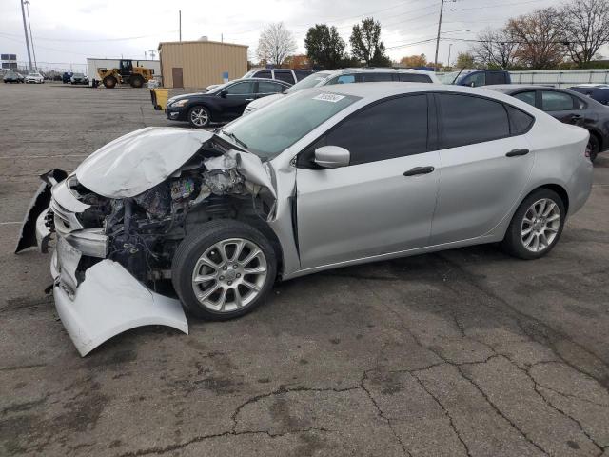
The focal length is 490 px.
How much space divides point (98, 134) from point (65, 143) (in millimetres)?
1682

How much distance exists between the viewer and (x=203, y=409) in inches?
102

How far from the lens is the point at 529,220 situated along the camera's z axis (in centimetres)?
464

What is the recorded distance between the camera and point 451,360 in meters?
3.12

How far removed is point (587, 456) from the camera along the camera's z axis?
92.4 inches

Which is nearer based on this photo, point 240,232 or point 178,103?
point 240,232

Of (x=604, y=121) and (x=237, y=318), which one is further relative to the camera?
(x=604, y=121)

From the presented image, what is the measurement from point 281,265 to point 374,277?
3.41 feet

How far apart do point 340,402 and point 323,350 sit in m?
0.53

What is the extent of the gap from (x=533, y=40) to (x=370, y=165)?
233 feet

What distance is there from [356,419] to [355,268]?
2.09 metres

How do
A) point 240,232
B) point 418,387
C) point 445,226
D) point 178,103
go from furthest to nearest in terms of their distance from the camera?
point 178,103
point 445,226
point 240,232
point 418,387

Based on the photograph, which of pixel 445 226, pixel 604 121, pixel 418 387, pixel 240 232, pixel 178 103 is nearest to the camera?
pixel 418 387

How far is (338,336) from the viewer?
3367 mm

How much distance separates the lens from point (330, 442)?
239 centimetres

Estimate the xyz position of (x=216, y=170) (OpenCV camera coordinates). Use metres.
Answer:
(-0.62, -0.40, 3.48)

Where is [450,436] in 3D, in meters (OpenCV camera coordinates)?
(0.72, 1.03, 2.45)

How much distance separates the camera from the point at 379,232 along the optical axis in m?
3.88

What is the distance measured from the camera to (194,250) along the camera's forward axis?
3273 mm

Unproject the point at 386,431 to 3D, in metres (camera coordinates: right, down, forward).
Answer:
(0.41, 1.02, 2.47)

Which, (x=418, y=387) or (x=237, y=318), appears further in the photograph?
(x=237, y=318)

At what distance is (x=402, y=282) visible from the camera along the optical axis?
427 centimetres

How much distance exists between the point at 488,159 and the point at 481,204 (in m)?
0.38
